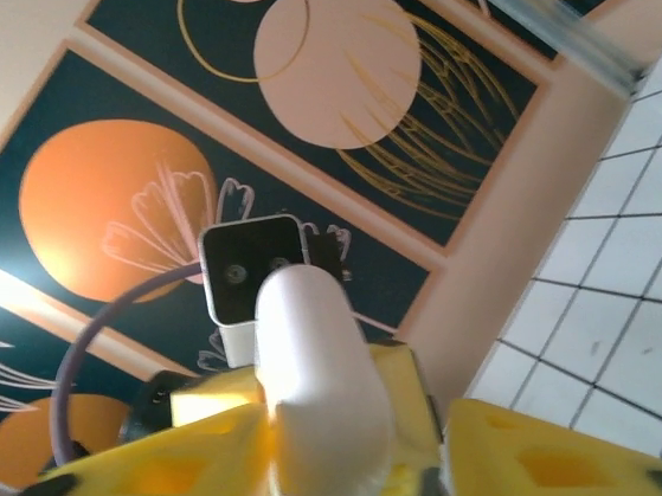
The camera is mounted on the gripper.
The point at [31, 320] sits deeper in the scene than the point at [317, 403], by 57.0 centimetres.
